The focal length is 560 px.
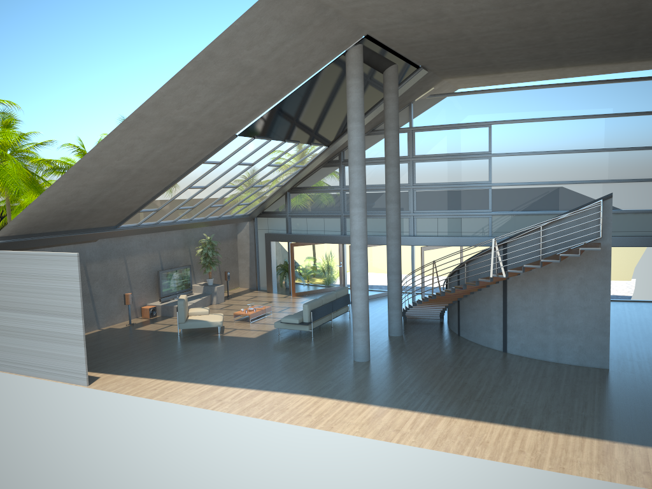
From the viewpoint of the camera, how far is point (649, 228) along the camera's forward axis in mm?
16112

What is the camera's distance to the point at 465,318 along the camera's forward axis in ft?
46.8

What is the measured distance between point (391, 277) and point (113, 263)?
332 inches

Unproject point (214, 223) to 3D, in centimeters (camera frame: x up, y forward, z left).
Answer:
(72, 1978, 389)

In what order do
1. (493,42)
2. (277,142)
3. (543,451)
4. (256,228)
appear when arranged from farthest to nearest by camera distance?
(256,228), (277,142), (493,42), (543,451)

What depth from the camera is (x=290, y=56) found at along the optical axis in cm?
1116

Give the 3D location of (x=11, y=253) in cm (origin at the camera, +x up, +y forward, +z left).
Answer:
(-20, 1223, 681)

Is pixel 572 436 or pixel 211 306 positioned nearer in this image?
pixel 572 436

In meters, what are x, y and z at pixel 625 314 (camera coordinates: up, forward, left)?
(-2.03, 16.41, -8.71)

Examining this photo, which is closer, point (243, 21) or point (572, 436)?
point (572, 436)

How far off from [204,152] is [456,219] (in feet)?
27.3

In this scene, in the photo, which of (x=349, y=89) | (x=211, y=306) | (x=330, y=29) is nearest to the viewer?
(x=330, y=29)

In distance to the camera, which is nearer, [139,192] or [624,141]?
[139,192]

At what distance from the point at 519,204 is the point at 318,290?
26.1 ft

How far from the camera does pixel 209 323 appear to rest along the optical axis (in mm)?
15401

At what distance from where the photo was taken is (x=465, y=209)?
17654 millimetres

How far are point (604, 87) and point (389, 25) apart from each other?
26.8 feet

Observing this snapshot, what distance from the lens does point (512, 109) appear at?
1687 cm

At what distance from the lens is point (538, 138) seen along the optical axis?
54.8 feet

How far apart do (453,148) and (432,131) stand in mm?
853

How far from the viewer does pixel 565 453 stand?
8.15 m

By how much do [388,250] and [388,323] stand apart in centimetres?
193

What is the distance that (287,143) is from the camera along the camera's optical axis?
622 inches
